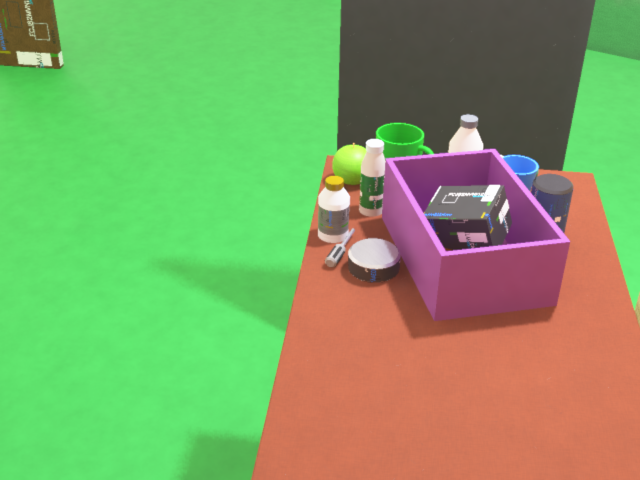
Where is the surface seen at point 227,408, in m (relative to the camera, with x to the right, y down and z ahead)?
(-0.248, 0.452, 2.311)

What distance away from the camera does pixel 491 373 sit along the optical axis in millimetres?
1210

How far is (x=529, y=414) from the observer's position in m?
1.15

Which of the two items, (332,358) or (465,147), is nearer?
(332,358)

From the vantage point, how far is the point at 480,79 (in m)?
1.98

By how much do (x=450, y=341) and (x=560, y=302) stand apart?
0.684ft

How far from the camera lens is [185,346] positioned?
2.52 m

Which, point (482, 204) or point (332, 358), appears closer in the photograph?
point (332, 358)

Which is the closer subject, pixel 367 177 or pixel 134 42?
pixel 367 177

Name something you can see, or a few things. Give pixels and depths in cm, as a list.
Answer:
- can (374, 260): 137.6 cm
- screwdriver (337, 252): 141.8 cm

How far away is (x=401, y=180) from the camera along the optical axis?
4.660 ft

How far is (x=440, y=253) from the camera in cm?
124.5

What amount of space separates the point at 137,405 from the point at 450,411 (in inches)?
53.59

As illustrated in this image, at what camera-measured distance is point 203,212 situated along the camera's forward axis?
313.6 centimetres

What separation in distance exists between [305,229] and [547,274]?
1796 mm

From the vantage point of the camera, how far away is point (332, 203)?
56.59 inches

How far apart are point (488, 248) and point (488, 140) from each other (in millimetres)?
856

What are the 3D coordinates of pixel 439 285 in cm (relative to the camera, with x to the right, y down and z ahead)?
(17.6, 6.7, 126.9)
